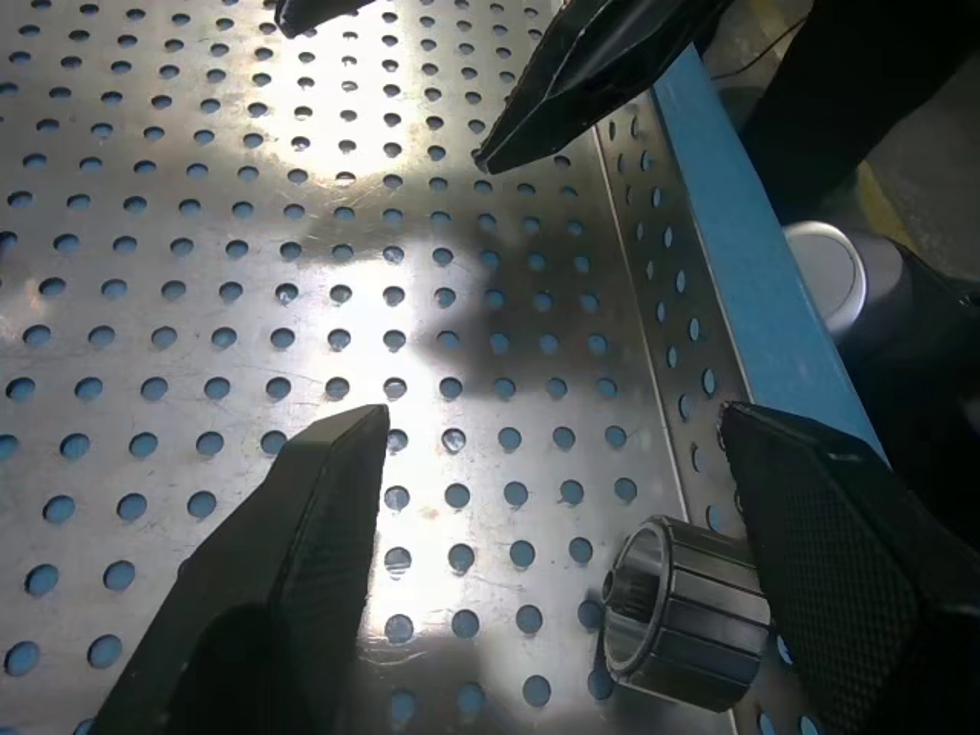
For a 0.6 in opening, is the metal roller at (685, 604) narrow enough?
No

